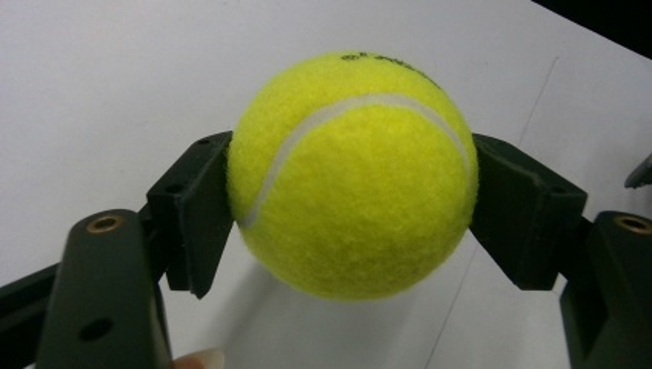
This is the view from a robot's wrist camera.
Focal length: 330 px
- camera-to-tennis ball near column 354, row 174 distance (cm): 6
- pixel column 148, row 86 camera depth (cm): 18
- pixel column 392, row 209 camera depth (cm): 6
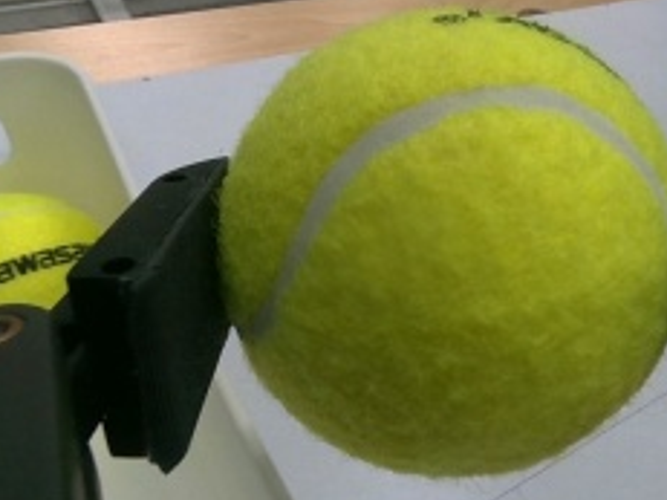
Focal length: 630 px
- camera-to-yellow tennis ball near column 457, row 238 distance (cm): 6
- pixel column 356, row 489 camera depth (cm): 23
- pixel column 486, row 21 camera depth (cm): 7
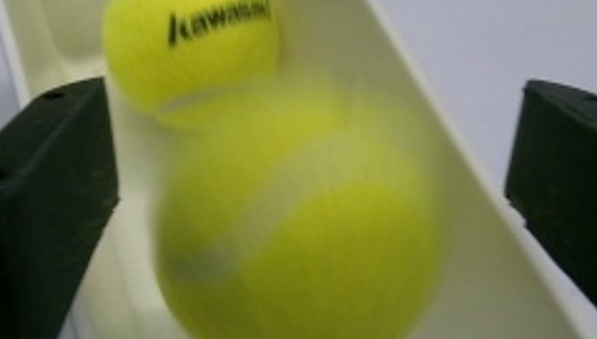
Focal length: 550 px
- camera-to-pixel column 385, row 91 distance (cm): 15
- pixel column 485, row 156 camera depth (cm): 24
- pixel column 6, row 257 camera depth (cm): 7
